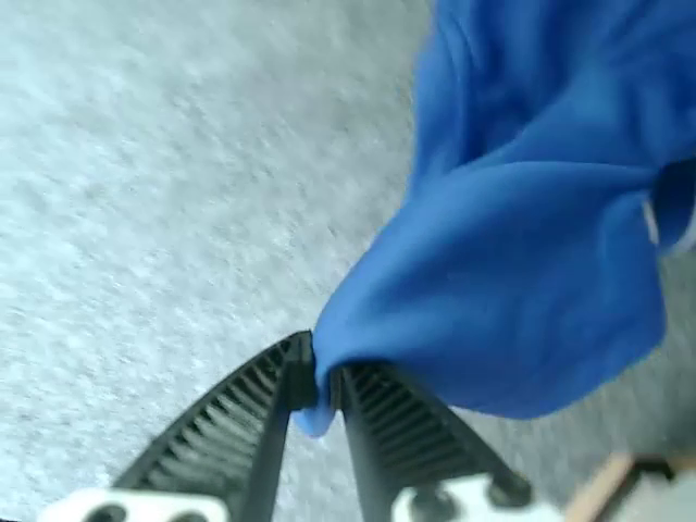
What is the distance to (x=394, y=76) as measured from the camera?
0.240 metres

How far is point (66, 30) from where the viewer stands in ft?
0.944

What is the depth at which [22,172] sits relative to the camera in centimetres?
31.6

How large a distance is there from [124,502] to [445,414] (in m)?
0.058

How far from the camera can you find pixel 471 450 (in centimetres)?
8.6

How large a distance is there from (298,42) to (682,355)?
236 mm

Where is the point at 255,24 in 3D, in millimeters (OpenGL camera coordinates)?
(-47, 123, -255)

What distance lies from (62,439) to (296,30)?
12.30 inches

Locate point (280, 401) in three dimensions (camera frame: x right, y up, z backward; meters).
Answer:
(-0.014, -0.030, -0.106)

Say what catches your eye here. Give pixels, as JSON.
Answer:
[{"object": "blue shirt", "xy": [522, 295]}]

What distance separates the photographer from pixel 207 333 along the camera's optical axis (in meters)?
0.297

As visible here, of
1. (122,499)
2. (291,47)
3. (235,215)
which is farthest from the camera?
(235,215)

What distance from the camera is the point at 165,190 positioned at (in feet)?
0.945

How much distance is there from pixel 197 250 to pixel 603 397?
0.749ft

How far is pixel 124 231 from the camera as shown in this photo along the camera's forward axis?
0.989ft

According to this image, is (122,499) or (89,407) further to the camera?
(89,407)

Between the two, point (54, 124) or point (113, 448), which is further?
point (113, 448)

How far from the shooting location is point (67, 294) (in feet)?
1.058
